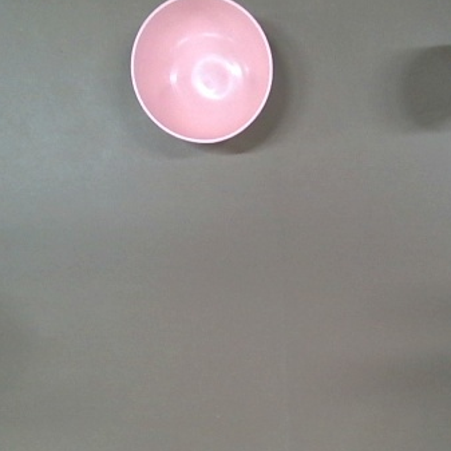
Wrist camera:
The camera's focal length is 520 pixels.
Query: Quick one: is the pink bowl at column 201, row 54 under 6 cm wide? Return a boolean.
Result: false
